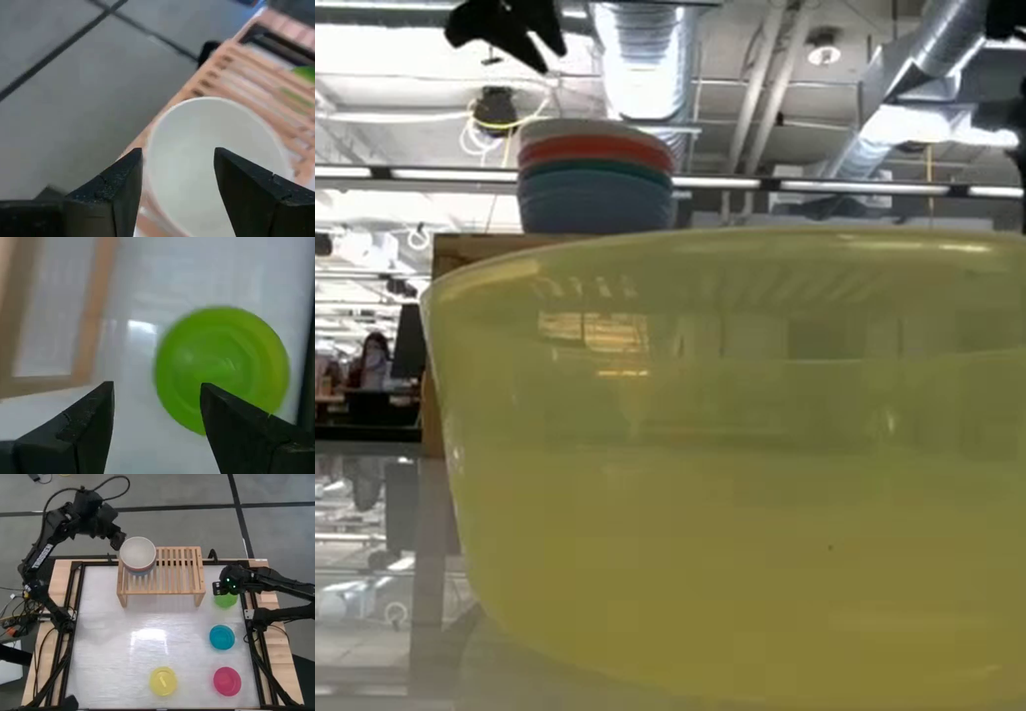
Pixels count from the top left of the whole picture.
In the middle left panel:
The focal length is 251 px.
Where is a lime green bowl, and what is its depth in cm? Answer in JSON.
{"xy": [222, 367], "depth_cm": 25.9}
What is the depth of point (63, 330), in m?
0.302
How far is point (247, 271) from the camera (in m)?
0.276
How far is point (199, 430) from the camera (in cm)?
25.8
